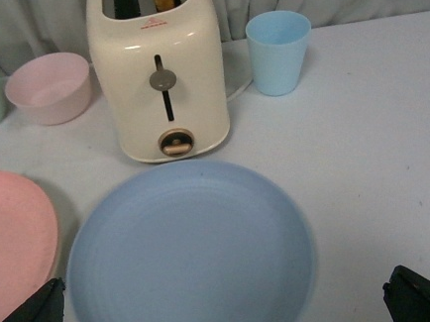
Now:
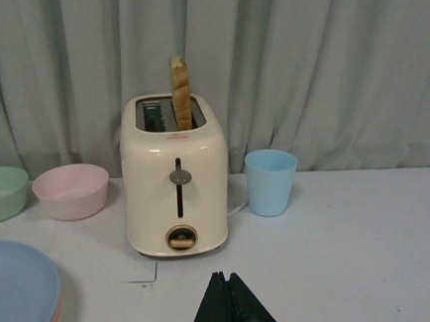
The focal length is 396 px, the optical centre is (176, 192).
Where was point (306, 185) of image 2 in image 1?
[323, 48]
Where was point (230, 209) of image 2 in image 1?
[232, 92]
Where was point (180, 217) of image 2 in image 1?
[172, 121]
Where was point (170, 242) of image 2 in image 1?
[164, 149]
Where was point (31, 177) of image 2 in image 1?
[6, 73]
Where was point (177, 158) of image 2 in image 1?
[157, 54]
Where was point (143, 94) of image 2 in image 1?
out of view
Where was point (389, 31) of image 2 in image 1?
out of view
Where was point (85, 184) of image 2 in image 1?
[66, 77]
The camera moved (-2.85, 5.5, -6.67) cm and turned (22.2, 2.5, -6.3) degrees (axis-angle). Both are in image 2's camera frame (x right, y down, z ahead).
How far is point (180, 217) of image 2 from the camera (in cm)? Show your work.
Same point in image 1: (172, 121)
Lens distortion: small
With the camera's turn undone = (172, 121) rotated by (-22.2, -2.5, 6.3) degrees = (154, 275)
Parallax in y = 275 - 217 = 58 px
Pixels from centre = 275 - 192 = 83 px
Depth = (focal length * move down - pixels from centre * move ahead) / parallax = (396 * 5.5 - 83 * (-6.67)) / 58 = (2178 - (-553.61)) / 58 = 2731.61 / 58 = 47.1 cm
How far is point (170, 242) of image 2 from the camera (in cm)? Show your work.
Same point in image 1: (164, 149)
Lens distortion: small
With the camera's turn undone = (164, 149) rotated by (-22.2, -2.5, 6.3) degrees = (142, 303)
Parallax in y = 303 - 242 = 61 px
Pixels from centre = 303 - 192 = 111 px
Depth = (focal length * move down - pixels from centre * move ahead) / parallax = (396 * 5.5 - 111 * (-6.67)) / 61 = (2178 - (-740.37)) / 61 = 2918.37 / 61 = 47.8 cm
